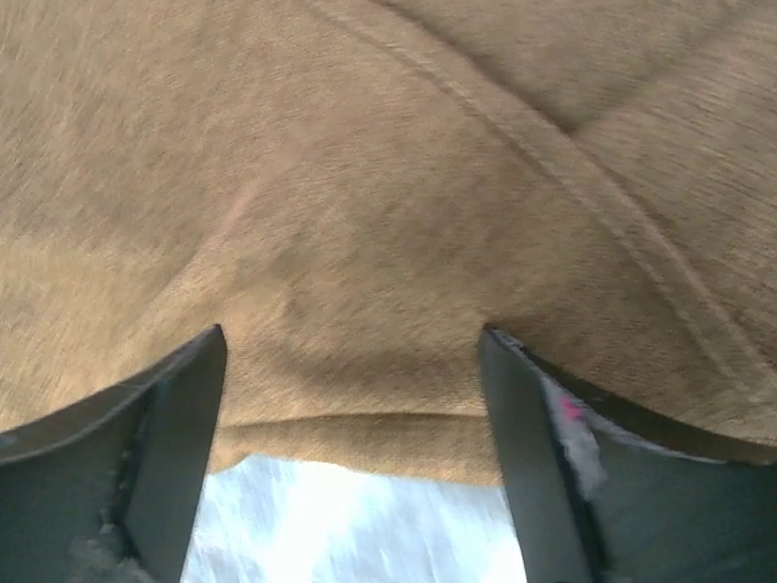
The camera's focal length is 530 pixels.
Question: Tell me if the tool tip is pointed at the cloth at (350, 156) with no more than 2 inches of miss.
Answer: Yes.

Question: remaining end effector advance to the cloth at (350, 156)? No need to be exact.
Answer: About 5 centimeters, forward only.

